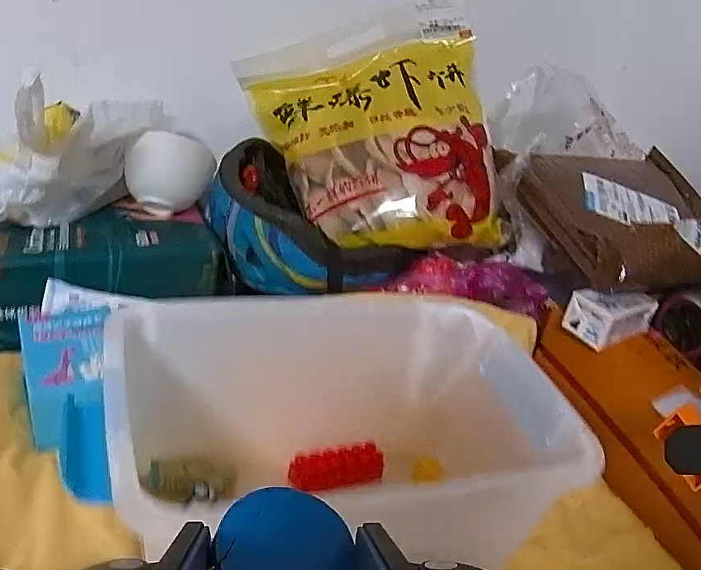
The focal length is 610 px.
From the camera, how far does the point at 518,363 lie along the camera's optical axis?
1.340ft

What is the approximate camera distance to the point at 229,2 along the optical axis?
624mm

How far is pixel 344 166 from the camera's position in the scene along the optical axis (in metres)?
0.65

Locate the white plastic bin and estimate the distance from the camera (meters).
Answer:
[568, 425], 0.351 meters

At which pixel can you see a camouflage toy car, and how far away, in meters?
[188, 476], 0.405 meters

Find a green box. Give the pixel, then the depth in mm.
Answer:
(88, 263), 521 mm

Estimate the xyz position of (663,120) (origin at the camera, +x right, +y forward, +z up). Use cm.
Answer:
(46.0, 78.8, 25.9)

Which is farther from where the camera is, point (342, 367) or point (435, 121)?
point (435, 121)

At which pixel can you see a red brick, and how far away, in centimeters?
(334, 463), 45.0 centimeters

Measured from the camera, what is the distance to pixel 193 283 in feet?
1.86

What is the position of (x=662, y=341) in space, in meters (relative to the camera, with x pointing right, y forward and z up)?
(0.346, 0.605, -0.048)

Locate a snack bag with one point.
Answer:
[373, 149]

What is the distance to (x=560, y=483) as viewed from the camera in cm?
30.8

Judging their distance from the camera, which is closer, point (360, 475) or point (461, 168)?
point (360, 475)

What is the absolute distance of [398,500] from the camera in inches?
10.47

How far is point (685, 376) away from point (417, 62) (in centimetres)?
44.6

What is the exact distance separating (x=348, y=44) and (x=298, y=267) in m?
0.28

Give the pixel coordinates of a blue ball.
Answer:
[285,565]

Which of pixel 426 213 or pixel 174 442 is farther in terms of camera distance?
pixel 426 213

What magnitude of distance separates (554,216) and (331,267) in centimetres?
23.7

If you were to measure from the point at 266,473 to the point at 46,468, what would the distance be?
17.0 cm

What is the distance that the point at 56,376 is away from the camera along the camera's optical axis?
0.40 meters

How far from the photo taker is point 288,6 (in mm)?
645
